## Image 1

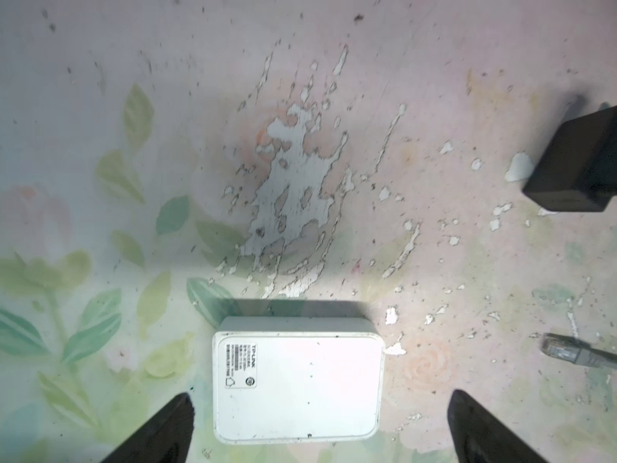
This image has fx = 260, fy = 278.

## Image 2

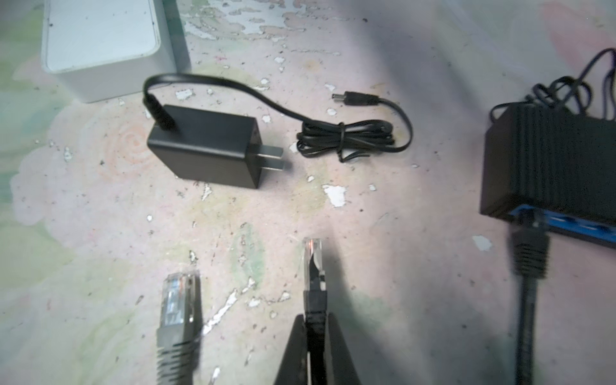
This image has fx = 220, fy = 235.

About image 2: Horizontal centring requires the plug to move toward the right.
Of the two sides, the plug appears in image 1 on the right.
